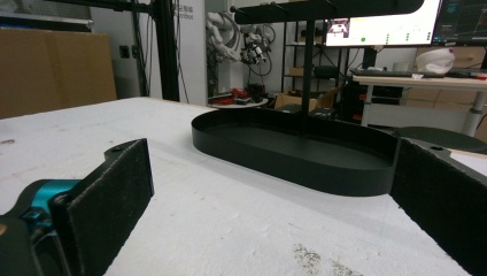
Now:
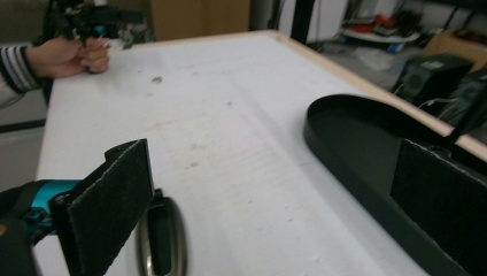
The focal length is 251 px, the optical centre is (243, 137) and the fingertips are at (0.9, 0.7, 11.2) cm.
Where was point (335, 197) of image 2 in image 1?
[238, 173]
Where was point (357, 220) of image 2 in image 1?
[262, 181]
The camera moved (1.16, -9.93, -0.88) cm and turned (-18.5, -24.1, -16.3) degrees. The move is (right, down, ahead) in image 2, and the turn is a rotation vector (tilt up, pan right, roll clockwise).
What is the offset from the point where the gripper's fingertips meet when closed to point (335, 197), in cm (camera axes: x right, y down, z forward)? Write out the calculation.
In image 1: (238, 173)
Lens distortion: small
Without the rotation = (238, 173) rotated by (18.5, 24.1, 16.3) degrees = (350, 104)
Shift in y = 104 - 197 = -93 px
Pixels from centre = 104 - 137 = -33 px
Depth = (focal length · move down - pixels from centre · move ahead) / shift = (251 · (-9.93) - (-33) · (-0.88)) / (-93) = (-2492.43 - 29.04) / (-93) = -2521.47 / (-93) = 27.1 cm
Right of the camera ≈ 10.1 cm
Down from the camera ≈ 6.5 cm
Offset = (right, down, depth) - fingertips = (10.1, 6.5, 27.1) - (0.9, 0.7, 11.2) = (9.2, 5.8, 15.9) cm
Between the fingers? no
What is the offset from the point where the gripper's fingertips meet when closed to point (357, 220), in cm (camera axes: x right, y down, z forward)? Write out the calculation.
In image 1: (262, 181)
Lens distortion: small
Without the rotation = (262, 181) rotated by (18.5, 24.1, 16.3) degrees = (374, 120)
Shift in y = 120 - 220 = -100 px
Pixels from centre = 120 - 137 = -17 px
Depth = (focal length · move down - pixels from centre · move ahead) / shift = (251 · (-9.93) - (-17) · (-0.88)) / (-100) = (-2492.43 - 14.96) / (-100) = -2507.39 / (-100) = 25.1 cm
Right of the camera = (x - centre x) · depth / focal length = (357 - 243) · 25.1 / 251 = 11.4 cm
Down from the camera = (y - centre y) · depth / focal length = (220 - 137) · 25.1 / 251 = 8.3 cm
Offset = (right, down, depth) - fingertips = (11.4, 8.3, 25.1) - (0.9, 0.7, 11.2) = (10.5, 7.6, 13.9) cm
Between the fingers? no
